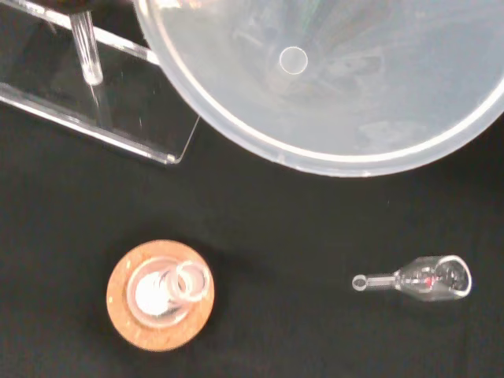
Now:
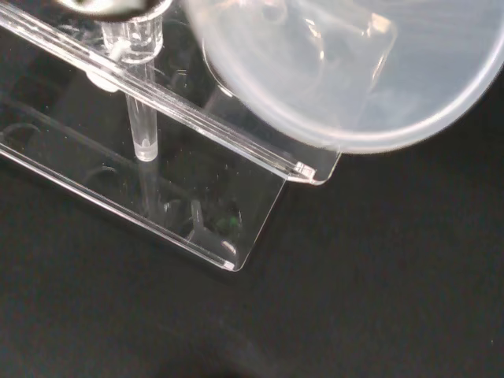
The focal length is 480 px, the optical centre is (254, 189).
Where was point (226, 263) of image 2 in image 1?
[168, 156]
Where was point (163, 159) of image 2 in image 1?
[108, 83]
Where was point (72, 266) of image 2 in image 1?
[39, 167]
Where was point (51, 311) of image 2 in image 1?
[25, 200]
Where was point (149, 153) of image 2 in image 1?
[95, 77]
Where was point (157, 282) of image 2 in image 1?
[110, 175]
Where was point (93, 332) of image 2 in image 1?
[61, 214]
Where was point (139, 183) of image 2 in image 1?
[89, 102]
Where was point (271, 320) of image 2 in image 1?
[206, 198]
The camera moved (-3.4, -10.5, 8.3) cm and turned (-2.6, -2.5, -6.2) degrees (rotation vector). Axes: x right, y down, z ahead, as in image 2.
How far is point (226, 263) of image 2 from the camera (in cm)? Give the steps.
Match in image 1: (168, 156)
Lens distortion: small
Corrected for the turn = (168, 156) rotated by (2.6, 2.5, 6.2) degrees = (194, 126)
Shift in y = 126 - 263 = -137 px
Pixels from centre = 126 - 189 = -63 px
Depth = (focal length · move down - pixels from centre · move ahead) / shift = (480 · (-10.5) - (-63) · 8.3) / (-137) = (-5040 - (-522.9)) / (-137) = -4517.1 / (-137) = 33.0 cm
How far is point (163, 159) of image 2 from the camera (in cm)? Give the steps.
Match in image 1: (108, 83)
Lens distortion: small
Corrected for the turn = (108, 83) rotated by (2.6, 2.5, 6.2) degrees = (142, 47)
Shift in y = 47 - 159 = -112 px
Pixels from centre = 47 - 189 = -142 px
Depth = (focal length · move down - pixels from centre · move ahead) / shift = (480 · (-10.5) - (-142) · 8.3) / (-112) = (-5040 - (-1178.6)) / (-112) = -3861.4 / (-112) = 34.5 cm
